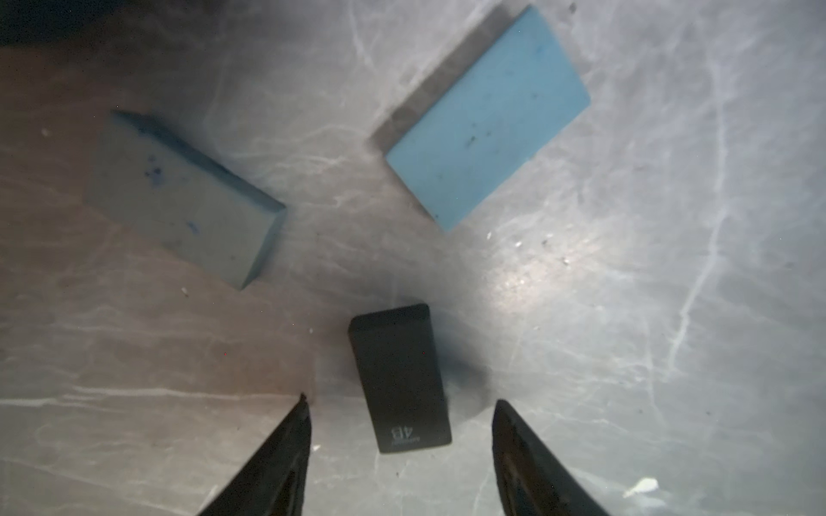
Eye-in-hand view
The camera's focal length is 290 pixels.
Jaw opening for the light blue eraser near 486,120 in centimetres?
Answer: About 2.4 cm.
